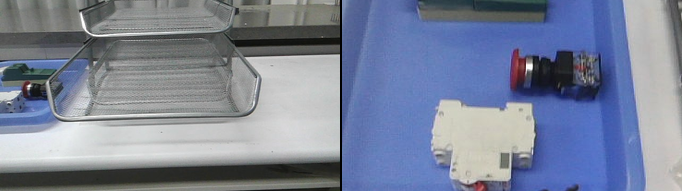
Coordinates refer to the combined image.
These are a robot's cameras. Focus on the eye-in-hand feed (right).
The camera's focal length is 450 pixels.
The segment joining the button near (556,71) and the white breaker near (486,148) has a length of 3.7 in.
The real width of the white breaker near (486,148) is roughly 2.9 in.
